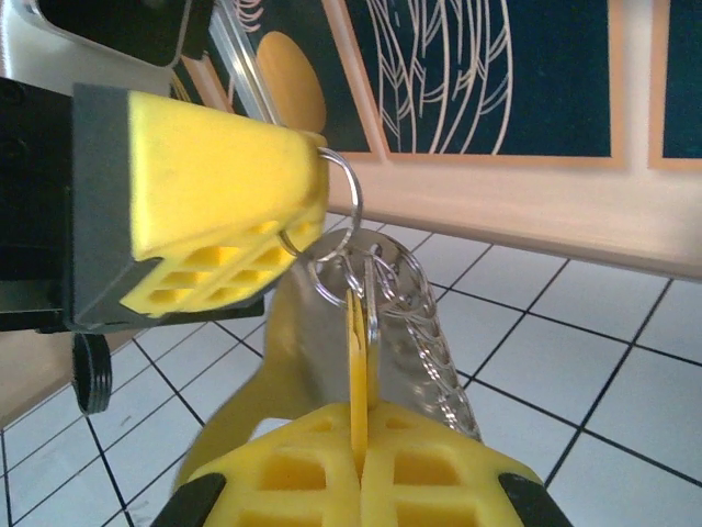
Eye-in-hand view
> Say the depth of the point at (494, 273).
~0.519 metres
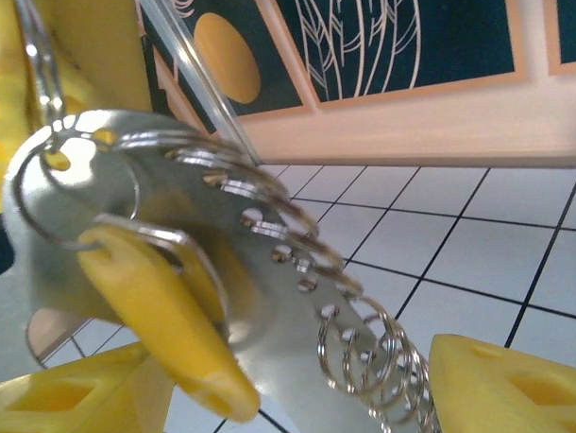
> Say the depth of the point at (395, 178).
~0.565 metres
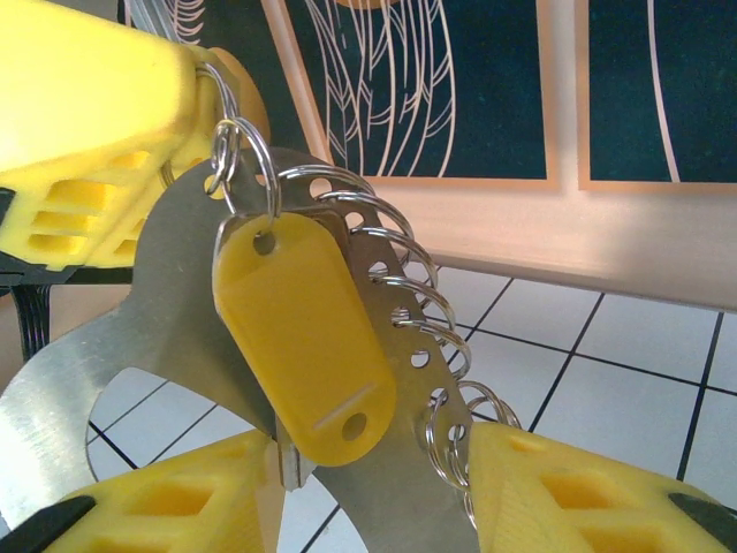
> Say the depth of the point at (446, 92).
~0.493 metres
